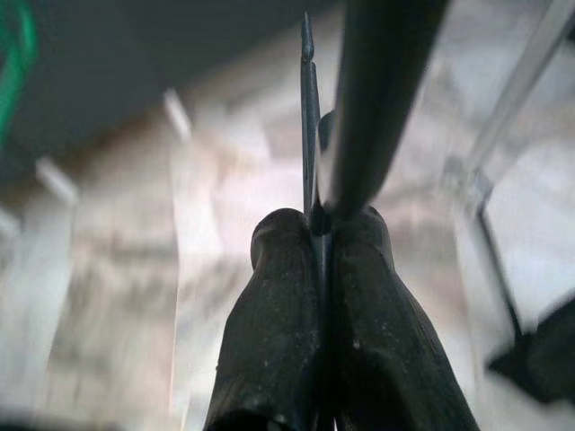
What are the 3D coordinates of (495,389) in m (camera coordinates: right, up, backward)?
(0.361, -0.297, -0.620)

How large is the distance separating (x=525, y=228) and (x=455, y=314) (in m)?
0.270

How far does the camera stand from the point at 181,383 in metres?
0.722

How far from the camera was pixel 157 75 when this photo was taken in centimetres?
85.7

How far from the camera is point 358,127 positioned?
65 millimetres

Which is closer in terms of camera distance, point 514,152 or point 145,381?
point 145,381

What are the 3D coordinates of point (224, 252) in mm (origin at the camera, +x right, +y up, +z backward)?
(-154, -83, -868)

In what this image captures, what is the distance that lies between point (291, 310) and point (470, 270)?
792 millimetres

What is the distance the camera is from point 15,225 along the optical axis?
1003mm

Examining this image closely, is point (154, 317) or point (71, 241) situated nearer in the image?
point (154, 317)

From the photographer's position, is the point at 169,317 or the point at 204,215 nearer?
the point at 169,317

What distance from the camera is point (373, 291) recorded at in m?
0.064

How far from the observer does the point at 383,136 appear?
67 millimetres

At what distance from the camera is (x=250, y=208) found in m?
0.924

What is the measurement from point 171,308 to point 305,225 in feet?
2.633

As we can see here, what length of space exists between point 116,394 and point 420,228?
29.36 inches

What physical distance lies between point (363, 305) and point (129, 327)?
0.865 m

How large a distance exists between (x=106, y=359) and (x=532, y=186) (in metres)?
1.045

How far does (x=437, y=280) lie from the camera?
0.748m

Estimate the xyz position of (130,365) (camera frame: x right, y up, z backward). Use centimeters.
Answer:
(-33.7, -31.5, -76.2)

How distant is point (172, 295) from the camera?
830 mm
